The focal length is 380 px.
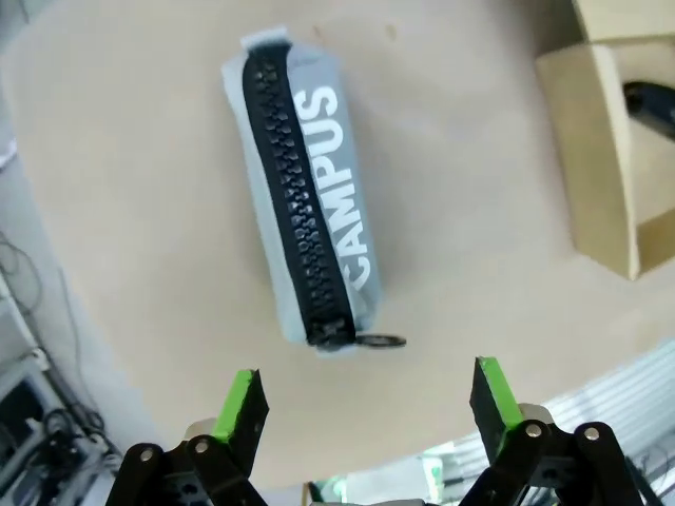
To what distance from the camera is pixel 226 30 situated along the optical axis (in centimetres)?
26.4

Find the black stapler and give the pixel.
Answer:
(653, 100)

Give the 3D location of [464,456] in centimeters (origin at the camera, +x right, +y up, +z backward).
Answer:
(21.6, -34.0, -57.1)

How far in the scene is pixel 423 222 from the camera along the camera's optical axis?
0.32 meters

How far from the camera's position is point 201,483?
3.10 inches

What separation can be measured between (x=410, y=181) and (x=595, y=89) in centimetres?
16.5

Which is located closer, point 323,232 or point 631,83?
point 323,232

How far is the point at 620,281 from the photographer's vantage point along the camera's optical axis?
33.4cm

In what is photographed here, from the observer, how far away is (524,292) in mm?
336

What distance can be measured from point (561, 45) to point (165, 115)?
35.6 centimetres

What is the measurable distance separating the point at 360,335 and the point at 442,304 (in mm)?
115

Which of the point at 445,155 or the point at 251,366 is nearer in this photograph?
the point at 445,155

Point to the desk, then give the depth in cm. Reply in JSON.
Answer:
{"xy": [128, 221], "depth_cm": 31.0}

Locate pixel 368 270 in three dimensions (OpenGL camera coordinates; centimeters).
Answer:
(2.3, -0.9, -29.9)

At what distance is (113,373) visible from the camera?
1351 mm

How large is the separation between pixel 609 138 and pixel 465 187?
0.420 ft

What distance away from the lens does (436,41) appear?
0.27 m

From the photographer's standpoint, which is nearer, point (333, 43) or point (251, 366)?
point (333, 43)

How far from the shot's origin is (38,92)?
10.52 inches

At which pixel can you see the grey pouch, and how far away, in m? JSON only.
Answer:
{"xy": [307, 190], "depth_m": 0.214}

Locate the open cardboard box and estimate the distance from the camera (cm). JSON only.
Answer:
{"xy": [601, 158], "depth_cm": 23.1}
